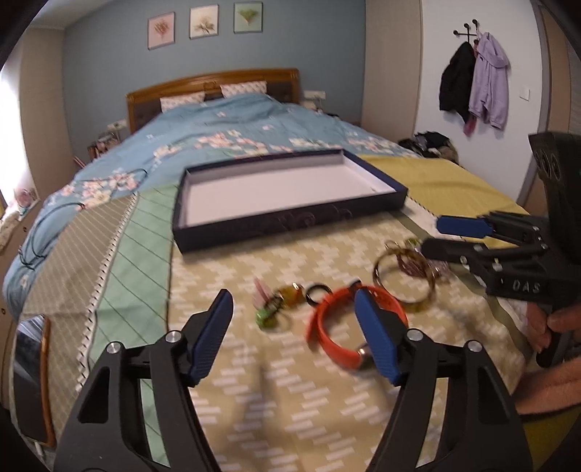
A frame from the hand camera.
Camera distance of the empty dark blue box tray seen at (289, 219)? Use cm. Answer: Depth: 23.8 cm.
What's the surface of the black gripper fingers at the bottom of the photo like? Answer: They're covered in rows of small raised bumps.
Length of the straight line joining the empty dark blue box tray seen at (289, 219) and the surface at (348, 95)? Use cm. Answer: It's about 269.8 cm.
The surface at (412, 211) vs the surface at (348, 95): is the first one farther from the camera? Return a boolean. Answer: False
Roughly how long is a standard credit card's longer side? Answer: About 8.5 cm
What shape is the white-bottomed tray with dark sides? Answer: Rectangular, shallow
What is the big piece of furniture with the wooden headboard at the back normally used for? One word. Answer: Sleeping
